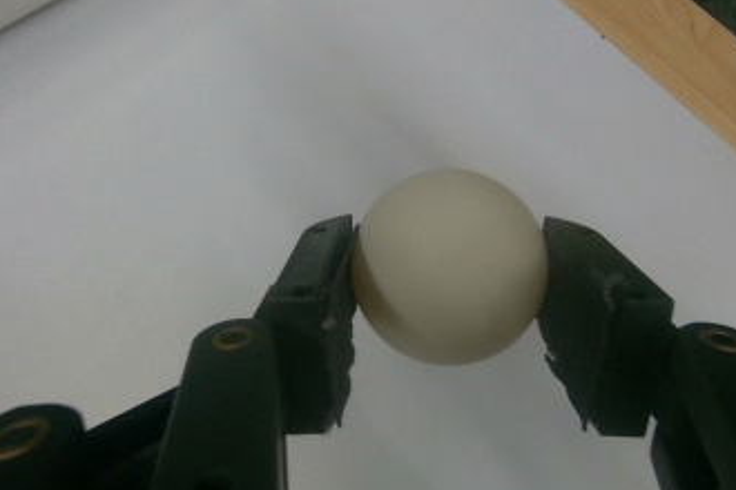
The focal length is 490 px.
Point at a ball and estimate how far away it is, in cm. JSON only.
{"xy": [447, 266], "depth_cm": 8.9}
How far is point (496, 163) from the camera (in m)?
0.26
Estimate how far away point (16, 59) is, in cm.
25.0
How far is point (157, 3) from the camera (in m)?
0.27
